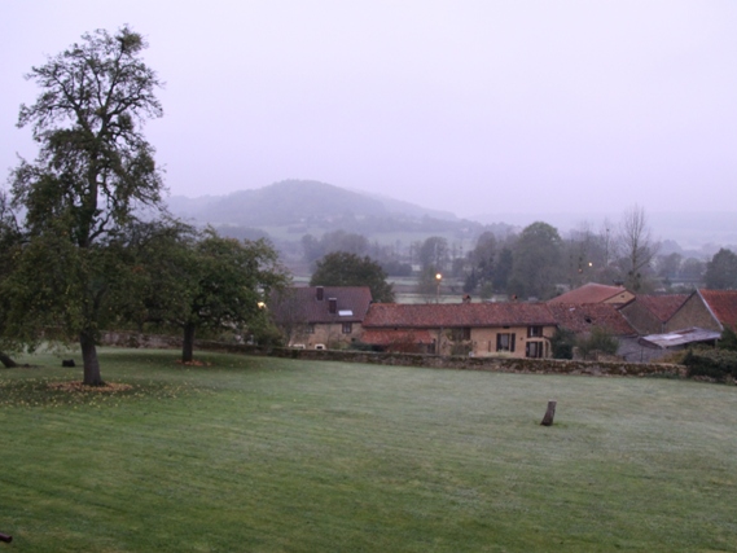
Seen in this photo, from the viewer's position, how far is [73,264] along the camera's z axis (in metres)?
18.4

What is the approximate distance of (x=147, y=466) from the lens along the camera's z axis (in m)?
11.7

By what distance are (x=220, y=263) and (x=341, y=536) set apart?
74.2 ft

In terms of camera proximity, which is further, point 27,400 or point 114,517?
point 27,400

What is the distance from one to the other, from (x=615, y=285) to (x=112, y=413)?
64.5 meters

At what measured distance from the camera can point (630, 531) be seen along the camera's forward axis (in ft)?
32.2

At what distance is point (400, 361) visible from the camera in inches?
1436

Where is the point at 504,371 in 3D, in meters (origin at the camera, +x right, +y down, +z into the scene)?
(6.89, 4.79, 34.51)

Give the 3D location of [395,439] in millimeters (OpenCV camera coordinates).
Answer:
(614, 3673, 15374)

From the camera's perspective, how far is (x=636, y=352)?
4841 centimetres

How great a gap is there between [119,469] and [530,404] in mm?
15547

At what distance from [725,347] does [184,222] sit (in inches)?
1100

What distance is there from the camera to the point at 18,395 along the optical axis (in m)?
18.6

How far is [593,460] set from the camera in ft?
47.0

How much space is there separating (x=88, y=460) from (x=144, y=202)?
10.8 meters

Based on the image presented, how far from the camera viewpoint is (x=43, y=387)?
66.6 ft

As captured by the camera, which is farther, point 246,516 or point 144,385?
point 144,385

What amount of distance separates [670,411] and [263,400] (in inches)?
570

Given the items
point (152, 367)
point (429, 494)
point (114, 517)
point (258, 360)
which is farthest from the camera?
point (258, 360)

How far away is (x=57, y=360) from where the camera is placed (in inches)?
1184

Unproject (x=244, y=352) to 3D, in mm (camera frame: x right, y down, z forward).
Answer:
(-6951, 4279, 38382)

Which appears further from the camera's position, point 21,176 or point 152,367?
point 152,367

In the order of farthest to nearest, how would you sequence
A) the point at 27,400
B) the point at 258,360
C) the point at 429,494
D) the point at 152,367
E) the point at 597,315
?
the point at 597,315 > the point at 258,360 > the point at 152,367 > the point at 27,400 > the point at 429,494
